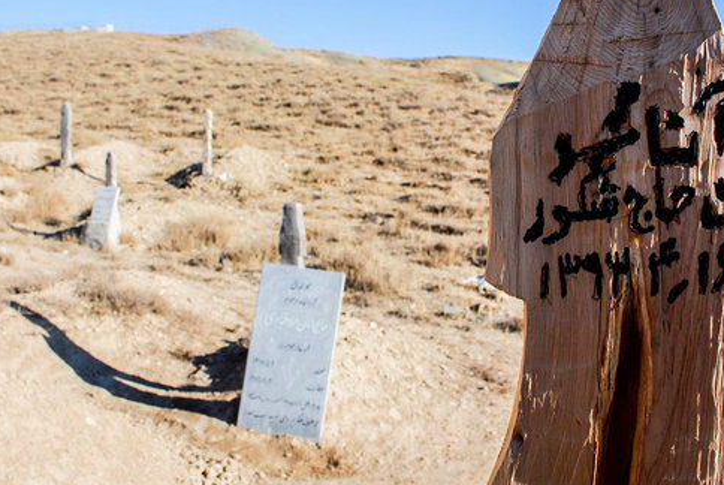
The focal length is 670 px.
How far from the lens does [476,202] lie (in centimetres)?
1305

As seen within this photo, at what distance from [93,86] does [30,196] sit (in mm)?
16330

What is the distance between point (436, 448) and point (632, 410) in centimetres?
335

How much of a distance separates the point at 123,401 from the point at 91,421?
555 mm

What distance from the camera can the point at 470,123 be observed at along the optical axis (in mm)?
21158

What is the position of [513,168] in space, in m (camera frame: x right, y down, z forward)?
(0.38, -0.18, 1.64)

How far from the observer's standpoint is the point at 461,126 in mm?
20599

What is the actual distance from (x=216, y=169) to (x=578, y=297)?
1335 cm

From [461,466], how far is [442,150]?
13773mm

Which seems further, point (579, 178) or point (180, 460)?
point (180, 460)

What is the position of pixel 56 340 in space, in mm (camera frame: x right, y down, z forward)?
(-2481, 793, 5585)

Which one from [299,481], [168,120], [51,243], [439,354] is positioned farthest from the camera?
[168,120]

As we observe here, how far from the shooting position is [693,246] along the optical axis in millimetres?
1539

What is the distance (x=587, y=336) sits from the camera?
1607 millimetres

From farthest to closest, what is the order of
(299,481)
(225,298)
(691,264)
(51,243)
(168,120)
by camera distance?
1. (168,120)
2. (51,243)
3. (225,298)
4. (299,481)
5. (691,264)

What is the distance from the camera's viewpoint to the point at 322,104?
2344 cm

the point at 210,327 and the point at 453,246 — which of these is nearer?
the point at 210,327

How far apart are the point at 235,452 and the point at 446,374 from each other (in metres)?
2.08

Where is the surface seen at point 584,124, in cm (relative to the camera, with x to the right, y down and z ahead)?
(53, -28, 157)

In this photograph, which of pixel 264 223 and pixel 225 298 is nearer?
pixel 225 298

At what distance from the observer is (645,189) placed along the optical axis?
61.1 inches

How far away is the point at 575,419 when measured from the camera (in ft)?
5.27

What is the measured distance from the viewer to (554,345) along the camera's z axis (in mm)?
1628
